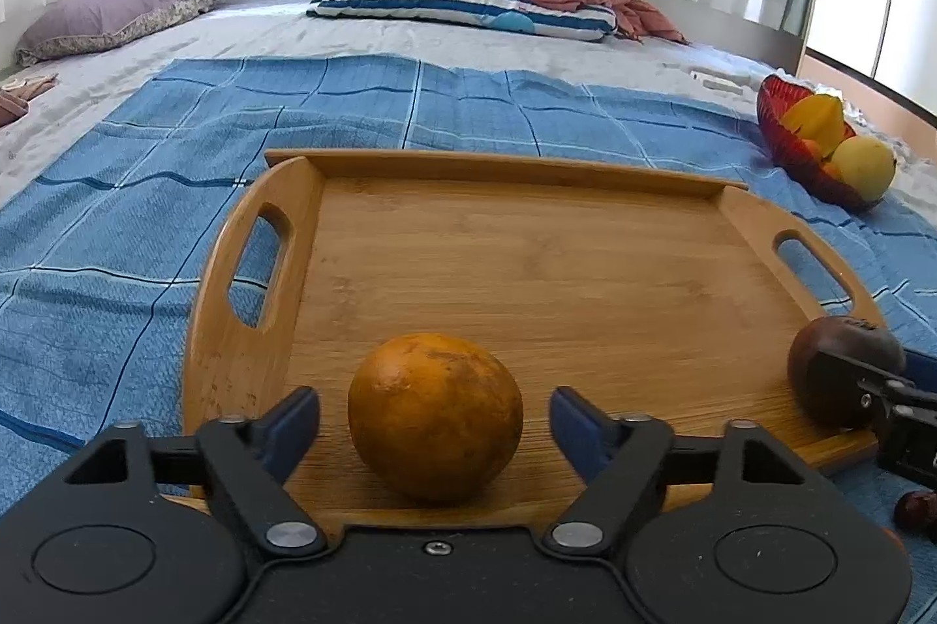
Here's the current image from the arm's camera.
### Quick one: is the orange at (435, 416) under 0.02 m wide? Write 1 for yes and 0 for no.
0

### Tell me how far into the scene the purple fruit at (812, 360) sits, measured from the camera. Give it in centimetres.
That's 16.5 cm.

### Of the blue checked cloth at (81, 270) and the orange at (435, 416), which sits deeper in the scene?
the blue checked cloth

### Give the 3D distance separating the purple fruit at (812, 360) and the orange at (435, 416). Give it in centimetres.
17.0 cm

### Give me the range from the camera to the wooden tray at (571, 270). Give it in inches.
10.0 in from the camera.

